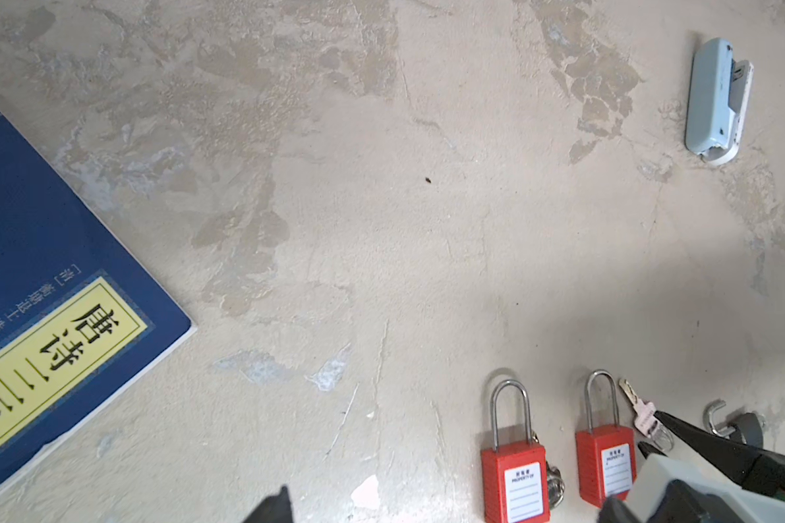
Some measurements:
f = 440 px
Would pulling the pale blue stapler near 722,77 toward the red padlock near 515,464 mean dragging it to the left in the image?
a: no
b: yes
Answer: b
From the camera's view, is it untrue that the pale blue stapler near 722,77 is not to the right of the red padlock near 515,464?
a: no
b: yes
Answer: b
